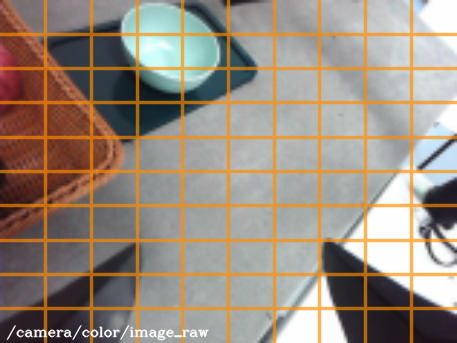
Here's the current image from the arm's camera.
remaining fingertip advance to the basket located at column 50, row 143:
21.9 cm
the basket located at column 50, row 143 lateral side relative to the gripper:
left
